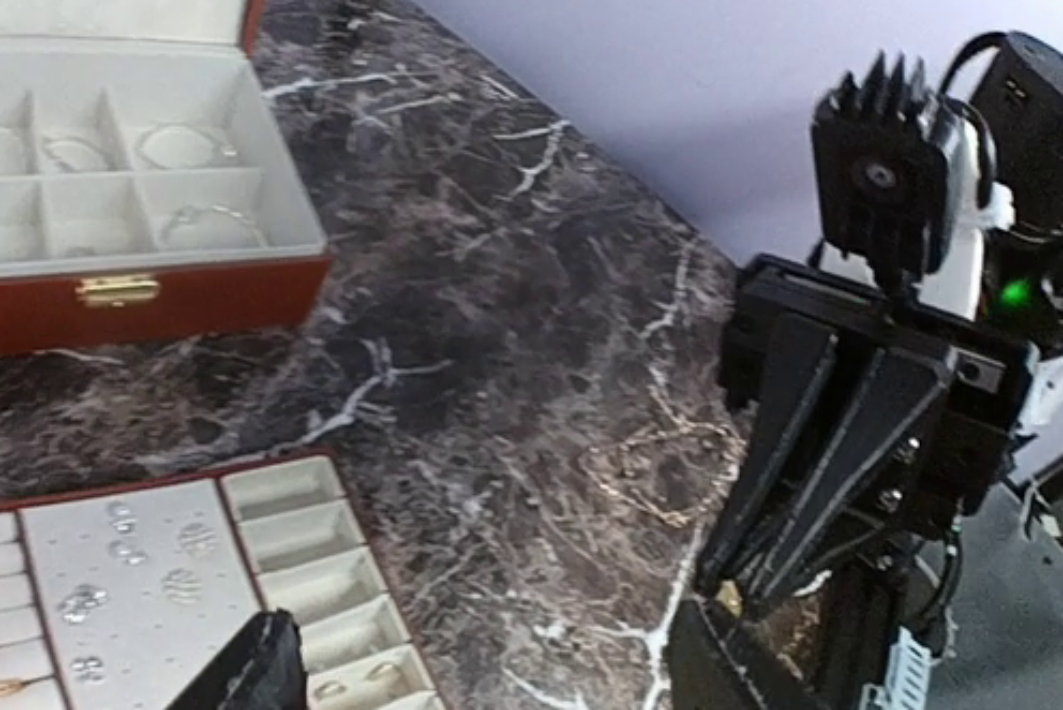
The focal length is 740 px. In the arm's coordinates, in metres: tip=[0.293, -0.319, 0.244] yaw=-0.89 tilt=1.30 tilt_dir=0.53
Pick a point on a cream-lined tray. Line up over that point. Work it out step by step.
Cream-lined tray: at (58, 616)
Going straight down, the gripper lands: below the picture
Offset right in the picture ~ -0.078 m
Offset up in the picture ~ 0.045 m
Picture right, in the arm's axes = (cos(yaw), sin(yaw)) = (cos(-0.89), sin(-0.89)) = (0.629, -0.777)
Picture up, in the arm's axes = (-sin(yaw), cos(yaw)) = (0.777, 0.629)
Move = offset right * picture right + offset up * picture up = -0.078 * (0.629, -0.777) + 0.045 * (0.777, 0.629) = (-0.014, 0.089) m
New position = tip + move = (0.293, -0.319) + (-0.014, 0.089) = (0.279, -0.230) m
Distance to move = sqrt((-0.014)**2 + 0.089**2) = 0.090 m
Lined up to begin with (within 0.02 m)? 0.090 >= 0.02, so no
